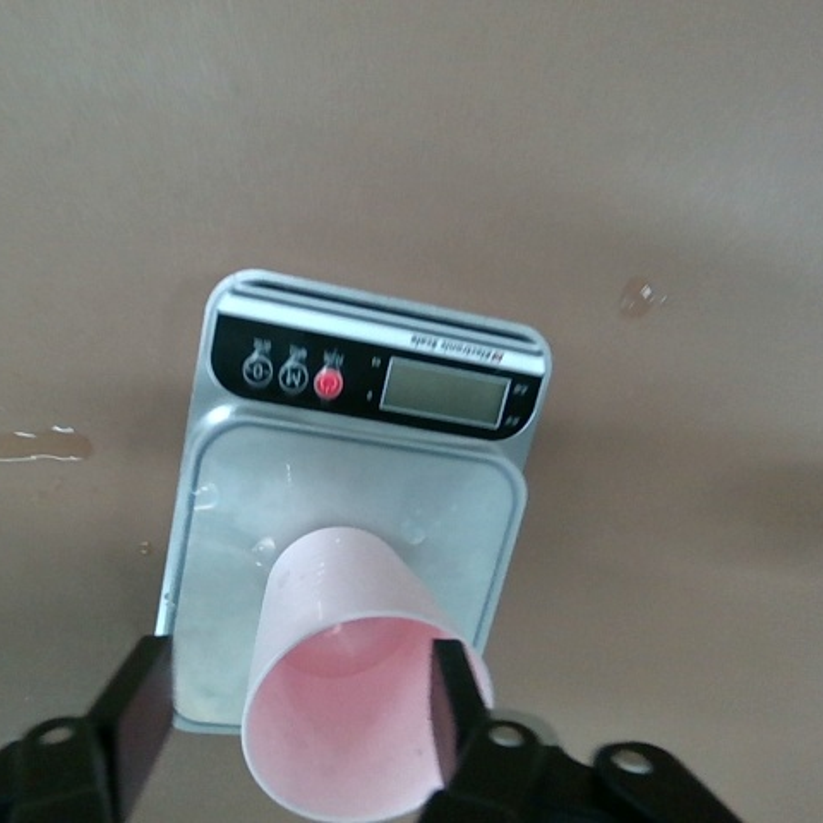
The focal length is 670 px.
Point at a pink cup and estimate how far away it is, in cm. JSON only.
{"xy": [340, 746], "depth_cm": 23.7}
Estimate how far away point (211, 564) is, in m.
0.272
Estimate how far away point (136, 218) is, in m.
0.260
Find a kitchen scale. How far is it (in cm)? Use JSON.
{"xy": [362, 410], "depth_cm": 26.8}
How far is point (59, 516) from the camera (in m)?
0.291
